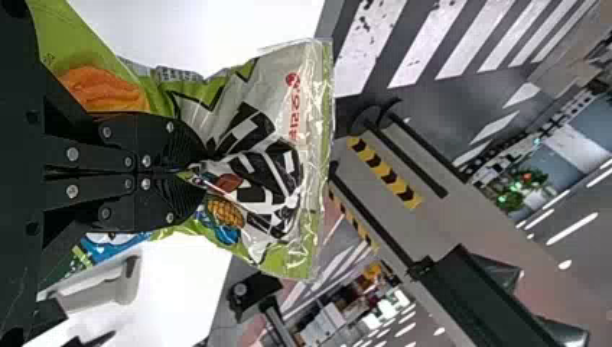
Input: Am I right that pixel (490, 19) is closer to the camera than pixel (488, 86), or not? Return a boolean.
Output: true
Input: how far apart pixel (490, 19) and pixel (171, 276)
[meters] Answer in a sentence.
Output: Pixel (490, 19) and pixel (171, 276) sit about 3.10 meters from each other.
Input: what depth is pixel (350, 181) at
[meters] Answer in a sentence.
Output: From where the picture was taken, pixel (350, 181) is about 2.83 meters away.
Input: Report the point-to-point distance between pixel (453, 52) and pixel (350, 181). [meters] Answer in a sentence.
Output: The distance separating pixel (453, 52) and pixel (350, 181) is roughly 1.45 meters.
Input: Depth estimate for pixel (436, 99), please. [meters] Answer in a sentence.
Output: Seen from the camera, pixel (436, 99) lies at a depth of 3.33 meters.
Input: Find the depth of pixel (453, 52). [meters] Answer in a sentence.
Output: From where the picture was taken, pixel (453, 52) is about 2.73 meters away.
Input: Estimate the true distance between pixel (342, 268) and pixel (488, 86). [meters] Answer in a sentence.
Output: The distance from pixel (342, 268) to pixel (488, 86) is 5.52 meters.
